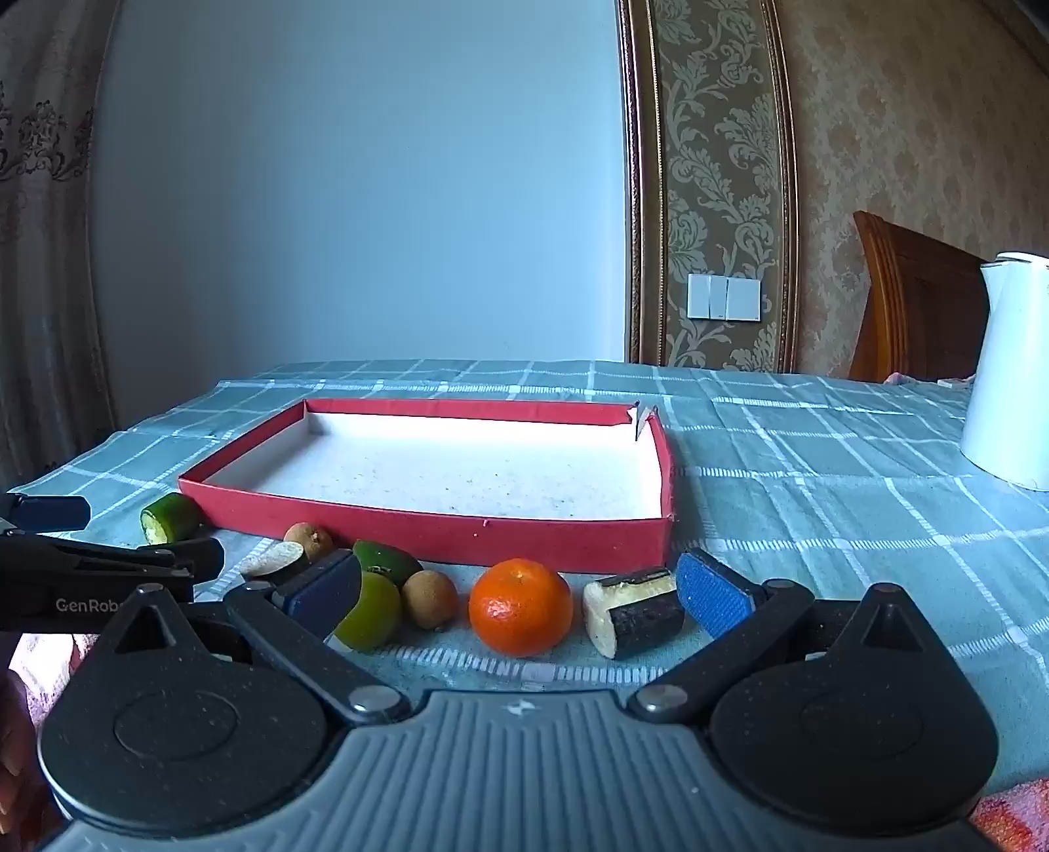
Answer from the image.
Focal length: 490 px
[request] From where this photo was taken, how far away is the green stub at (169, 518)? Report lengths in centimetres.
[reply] Around 25.0 centimetres.
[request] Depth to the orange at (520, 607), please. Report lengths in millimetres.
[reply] Somewhere near 185 millimetres.
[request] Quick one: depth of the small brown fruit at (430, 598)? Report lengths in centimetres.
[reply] 20.2 centimetres, roughly.
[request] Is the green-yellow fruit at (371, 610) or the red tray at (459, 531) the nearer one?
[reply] Should be the green-yellow fruit.
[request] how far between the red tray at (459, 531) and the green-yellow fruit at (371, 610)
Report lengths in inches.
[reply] Somewhere around 2.7 inches.
